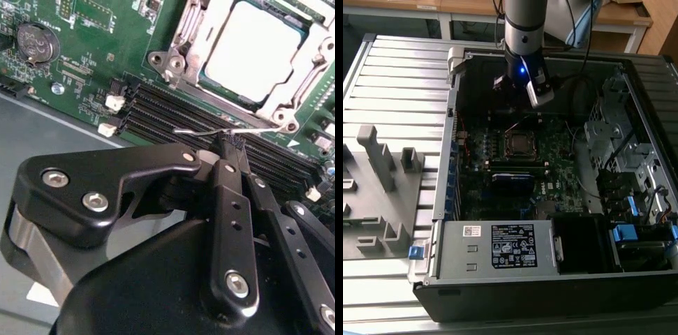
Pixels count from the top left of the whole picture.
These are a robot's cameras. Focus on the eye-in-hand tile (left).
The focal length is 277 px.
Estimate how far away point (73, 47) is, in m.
0.16
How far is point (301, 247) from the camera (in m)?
0.09
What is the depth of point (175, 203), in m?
0.11
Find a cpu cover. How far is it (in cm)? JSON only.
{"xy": [193, 42], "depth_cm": 14.9}
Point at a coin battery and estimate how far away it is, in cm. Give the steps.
Pixel: (33, 42)
Edges: (18, 44), (59, 44)
Size in pixels = 59 - 18 = 41 px
Actual size: about 2.4 cm
Depth = focal length * actual size / size in pixels = 277 * 2.4 / 41 = 16.2 cm
